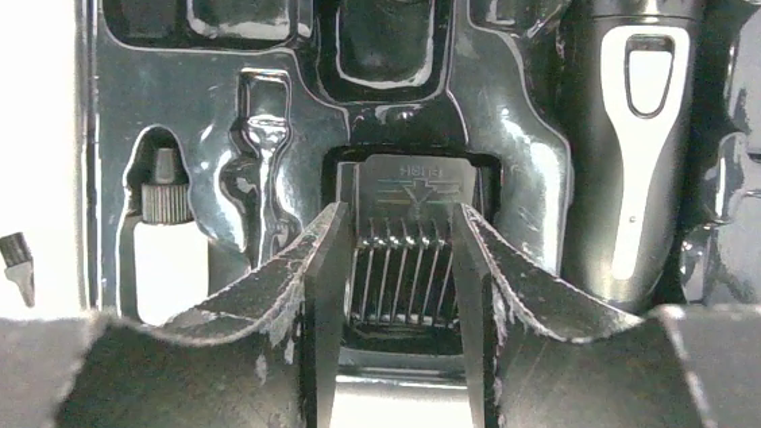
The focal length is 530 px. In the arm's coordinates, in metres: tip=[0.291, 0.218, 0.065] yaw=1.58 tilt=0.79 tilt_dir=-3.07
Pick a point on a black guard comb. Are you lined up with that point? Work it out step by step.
Black guard comb: at (401, 188)
Spot straight below the gripper: (402, 212)
Error right in the picture ≈ 0.000 m
Error up in the picture ≈ 0.007 m
Picture right, in the arm's axes = (cos(yaw), sin(yaw)) = (cos(1.58), sin(1.58)) = (-0.009, 1.000)
Picture up, in the arm's axes = (-sin(yaw), cos(yaw)) = (-1.000, -0.009)
Move = error right × picture right + error up × picture up = 0.000 × (-0.009, 1.000) + 0.007 × (-1.000, -0.009) = (-0.007, 0.000) m
New position = tip + move = (0.291, 0.218) + (-0.007, 0.000) = (0.284, 0.218) m
Distance to move = √((-0.007)² + 0.000²) = 0.007 m
Lined up (within 0.02 m)? 0.007 < 0.02, so yes
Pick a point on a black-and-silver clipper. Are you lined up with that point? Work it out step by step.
Black-and-silver clipper: at (638, 157)
Spot straight below the gripper: (402, 212)
Error right in the picture ≈ 0.068 m
Error up in the picture ≈ 0.016 m
Picture right, in the arm's axes = (cos(yaw), sin(yaw)) = (cos(1.58), sin(1.58)) = (-0.009, 1.000)
Picture up, in the arm's axes = (-sin(yaw), cos(yaw)) = (-1.000, -0.009)
Move = error right × picture right + error up × picture up = 0.068 × (-0.009, 1.000) + 0.016 × (-1.000, -0.009) = (-0.017, 0.068) m
New position = tip + move = (0.291, 0.218) + (-0.017, 0.068) = (0.274, 0.286) m
Distance to move = √((-0.017)² + 0.068²) = 0.070 m
Lined up (within 0.02 m)? 0.070 ≥ 0.02, so no
